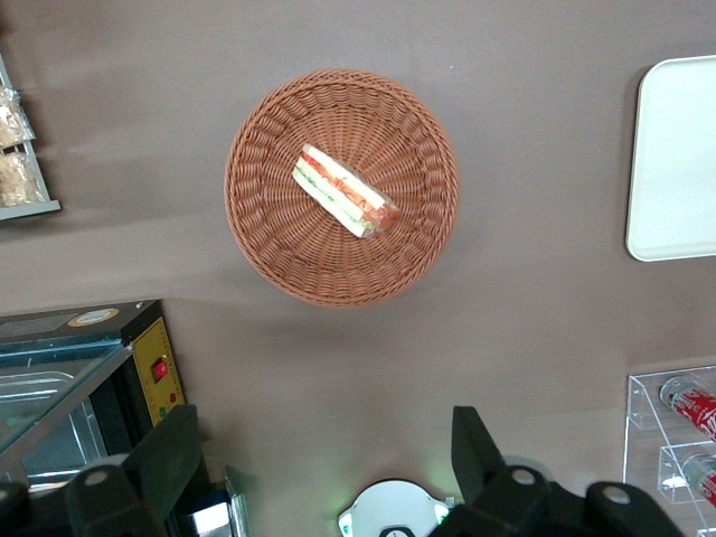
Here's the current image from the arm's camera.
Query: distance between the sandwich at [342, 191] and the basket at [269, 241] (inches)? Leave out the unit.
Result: 5.7
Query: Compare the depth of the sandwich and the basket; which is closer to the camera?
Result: sandwich
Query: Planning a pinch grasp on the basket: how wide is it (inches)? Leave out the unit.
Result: 11.4
